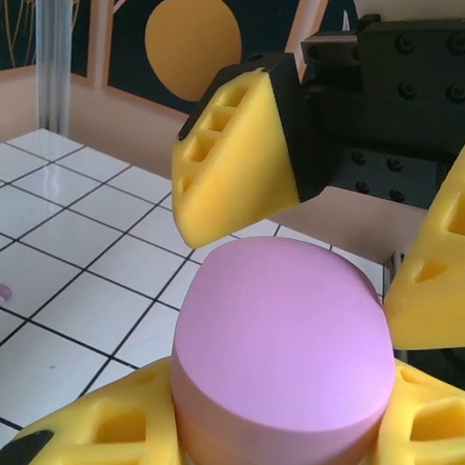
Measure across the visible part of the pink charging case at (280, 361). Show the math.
Real size ≈ 3.7 cm
Opposite edges: (172, 361), (393, 361)
Size in the image = 393 − 172 = 221 px
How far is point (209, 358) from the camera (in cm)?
6.5
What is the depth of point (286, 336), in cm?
6.9
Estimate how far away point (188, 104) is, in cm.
76.6
